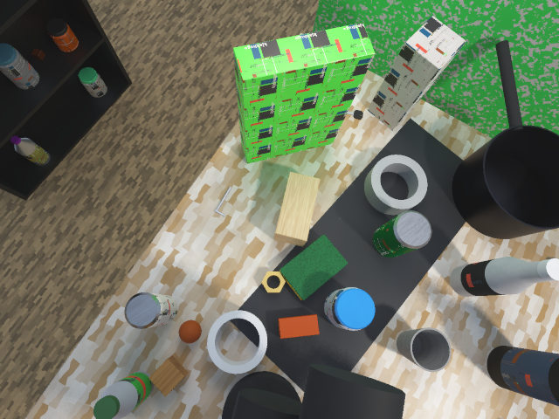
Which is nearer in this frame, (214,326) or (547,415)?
(214,326)

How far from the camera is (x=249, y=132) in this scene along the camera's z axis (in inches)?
24.68

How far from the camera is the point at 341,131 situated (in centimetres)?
79.4

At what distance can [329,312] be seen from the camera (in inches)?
25.32

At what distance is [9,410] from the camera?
4.388 feet

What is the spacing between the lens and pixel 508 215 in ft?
2.12

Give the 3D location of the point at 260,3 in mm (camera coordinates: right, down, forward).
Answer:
(-95, -1043, 1865)

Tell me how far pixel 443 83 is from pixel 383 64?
0.15m

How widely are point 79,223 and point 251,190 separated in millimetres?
1097

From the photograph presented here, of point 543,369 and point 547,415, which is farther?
point 547,415

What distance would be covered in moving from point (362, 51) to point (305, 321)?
0.45 m

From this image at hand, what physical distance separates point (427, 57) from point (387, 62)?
1.180 feet

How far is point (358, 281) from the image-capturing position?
714mm

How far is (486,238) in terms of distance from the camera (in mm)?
753

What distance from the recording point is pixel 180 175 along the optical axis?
5.270ft

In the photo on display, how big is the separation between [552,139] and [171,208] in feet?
4.30

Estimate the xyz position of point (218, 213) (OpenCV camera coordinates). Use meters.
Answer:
(-0.119, 0.008, 0.727)

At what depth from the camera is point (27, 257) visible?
1477 mm

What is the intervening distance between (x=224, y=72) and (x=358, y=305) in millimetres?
1456

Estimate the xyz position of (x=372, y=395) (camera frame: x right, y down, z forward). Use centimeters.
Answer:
(8.9, 17.9, 35.5)
